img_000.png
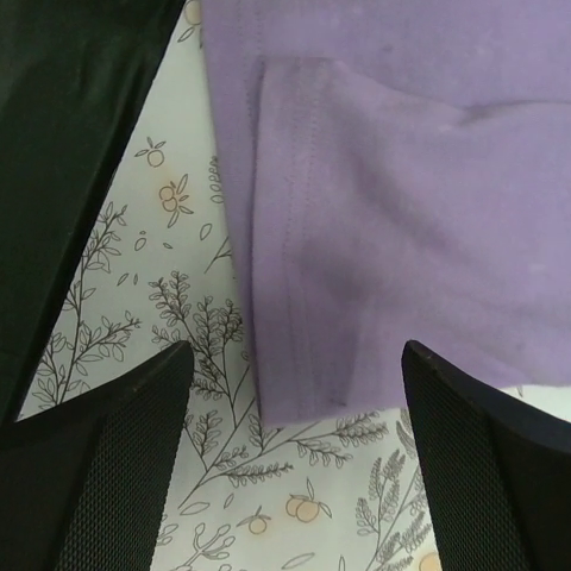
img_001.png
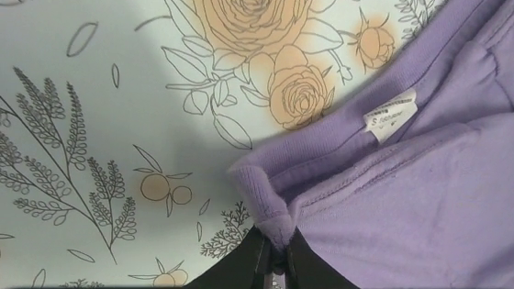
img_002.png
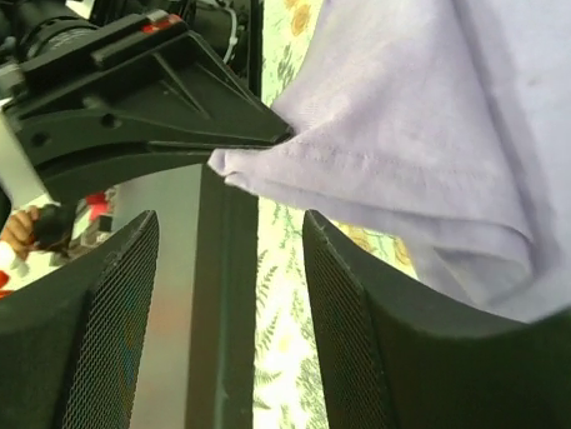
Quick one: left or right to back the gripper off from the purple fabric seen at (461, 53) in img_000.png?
Left

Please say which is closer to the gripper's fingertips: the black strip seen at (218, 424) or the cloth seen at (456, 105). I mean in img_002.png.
The cloth

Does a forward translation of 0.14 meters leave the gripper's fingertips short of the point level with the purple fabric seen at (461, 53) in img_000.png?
Nope

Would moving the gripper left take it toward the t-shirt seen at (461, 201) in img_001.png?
Nope

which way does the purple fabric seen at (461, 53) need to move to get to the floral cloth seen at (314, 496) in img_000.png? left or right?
Left

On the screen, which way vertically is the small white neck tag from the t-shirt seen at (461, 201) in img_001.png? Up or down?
Up

